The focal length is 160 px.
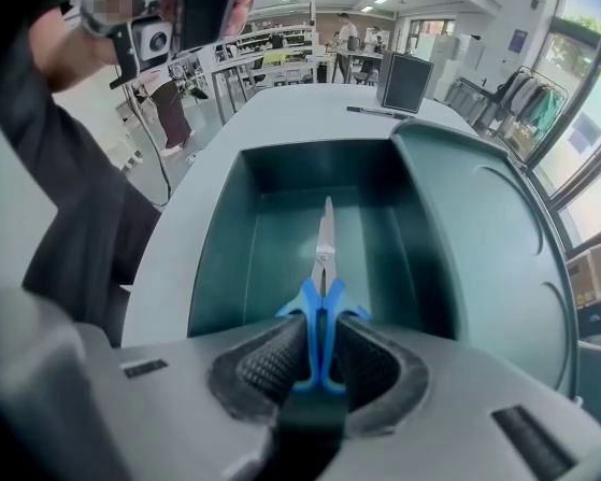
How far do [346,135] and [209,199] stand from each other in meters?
0.225

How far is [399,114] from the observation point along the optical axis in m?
0.231

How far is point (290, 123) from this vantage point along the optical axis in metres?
0.262

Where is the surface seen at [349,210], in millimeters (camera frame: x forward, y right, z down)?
(162, 52, -32)

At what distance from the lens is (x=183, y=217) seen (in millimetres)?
187

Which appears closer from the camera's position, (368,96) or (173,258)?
(173,258)

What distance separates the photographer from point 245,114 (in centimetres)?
31.1

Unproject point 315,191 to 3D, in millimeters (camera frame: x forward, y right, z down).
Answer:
(181, 17, -57)

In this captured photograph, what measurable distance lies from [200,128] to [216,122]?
256 millimetres

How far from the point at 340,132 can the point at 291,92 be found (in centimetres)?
28.5

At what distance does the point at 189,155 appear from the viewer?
4.767 feet

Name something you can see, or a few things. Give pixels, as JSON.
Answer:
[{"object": "box", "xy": [224, 251]}]

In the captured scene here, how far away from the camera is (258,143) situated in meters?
0.241

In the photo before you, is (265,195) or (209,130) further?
(209,130)

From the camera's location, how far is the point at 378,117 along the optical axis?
24.5 cm

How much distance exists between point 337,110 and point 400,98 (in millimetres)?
143

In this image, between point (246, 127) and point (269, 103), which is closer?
point (246, 127)

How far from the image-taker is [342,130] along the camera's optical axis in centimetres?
23.1
